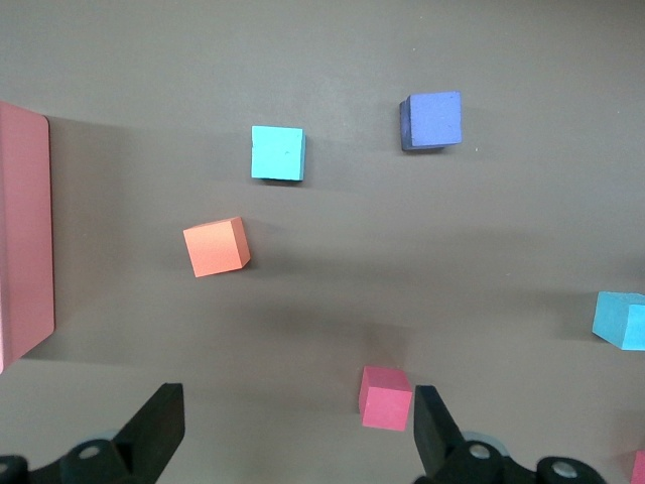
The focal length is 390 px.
Looking at this photo, which side of the light-blue cube at column 278, row 146 holds the blue block at column 430, row 115, right or left? Answer in JSON.
Answer:
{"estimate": "right"}
From the wrist camera's view, on which side of the gripper, right or left, could another object sit while sharing the blue block at column 430, row 115's side? Answer in JSON.
Answer:
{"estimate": "right"}
